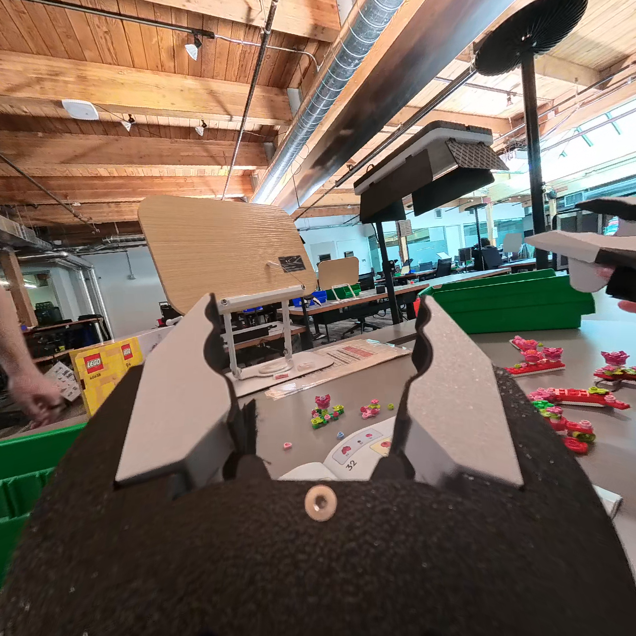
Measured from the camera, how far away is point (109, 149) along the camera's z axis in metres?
3.642

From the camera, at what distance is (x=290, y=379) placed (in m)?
0.504

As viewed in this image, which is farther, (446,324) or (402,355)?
(402,355)

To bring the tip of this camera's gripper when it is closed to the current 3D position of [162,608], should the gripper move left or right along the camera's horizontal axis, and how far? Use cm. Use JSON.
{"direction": "left", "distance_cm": 2.3}

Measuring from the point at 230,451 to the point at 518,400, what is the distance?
0.266 ft

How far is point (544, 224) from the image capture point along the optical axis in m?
1.336

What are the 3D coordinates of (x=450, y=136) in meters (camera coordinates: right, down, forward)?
(0.261, -0.358, 0.527)

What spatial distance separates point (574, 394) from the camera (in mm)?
272

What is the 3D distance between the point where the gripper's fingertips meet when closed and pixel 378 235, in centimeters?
73.2

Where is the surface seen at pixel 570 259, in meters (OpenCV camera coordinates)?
(0.243, -0.056, 0.257)

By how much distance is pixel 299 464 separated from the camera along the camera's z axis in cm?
26.3

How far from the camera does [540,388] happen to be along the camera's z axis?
31.8 centimetres

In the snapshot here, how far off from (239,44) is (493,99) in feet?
13.816

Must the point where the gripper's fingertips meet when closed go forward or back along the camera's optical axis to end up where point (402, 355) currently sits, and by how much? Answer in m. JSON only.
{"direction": "forward", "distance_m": 0.370}

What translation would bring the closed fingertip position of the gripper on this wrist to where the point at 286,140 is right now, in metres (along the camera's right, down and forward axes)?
(-0.388, -2.163, 3.118)

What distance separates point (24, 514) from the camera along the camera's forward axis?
181 mm

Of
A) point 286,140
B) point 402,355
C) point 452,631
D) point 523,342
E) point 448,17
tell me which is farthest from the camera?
point 286,140

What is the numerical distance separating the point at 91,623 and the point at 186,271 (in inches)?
18.83

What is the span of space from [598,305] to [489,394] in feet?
2.892

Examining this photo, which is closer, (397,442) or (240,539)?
(240,539)

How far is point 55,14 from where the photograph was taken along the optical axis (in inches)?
84.26

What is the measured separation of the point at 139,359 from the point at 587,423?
1.706 feet

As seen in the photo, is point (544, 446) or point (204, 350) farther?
point (204, 350)

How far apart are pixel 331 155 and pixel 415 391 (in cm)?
409.3

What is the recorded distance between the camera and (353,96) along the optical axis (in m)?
2.885

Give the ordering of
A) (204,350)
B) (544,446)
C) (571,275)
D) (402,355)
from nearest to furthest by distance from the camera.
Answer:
(544,446), (204,350), (571,275), (402,355)

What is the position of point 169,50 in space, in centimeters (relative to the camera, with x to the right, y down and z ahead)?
(-145.3, -261.4, 260.4)
